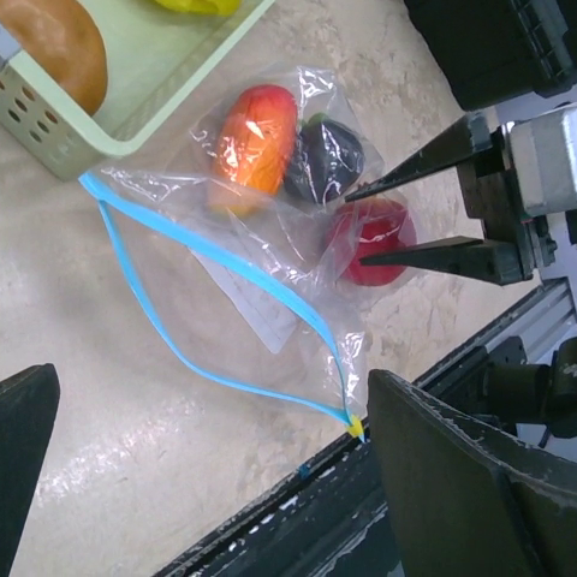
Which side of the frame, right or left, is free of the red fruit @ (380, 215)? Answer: left
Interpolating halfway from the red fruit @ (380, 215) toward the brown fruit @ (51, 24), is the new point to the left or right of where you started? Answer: left
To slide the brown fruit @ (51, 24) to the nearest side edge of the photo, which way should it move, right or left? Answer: left
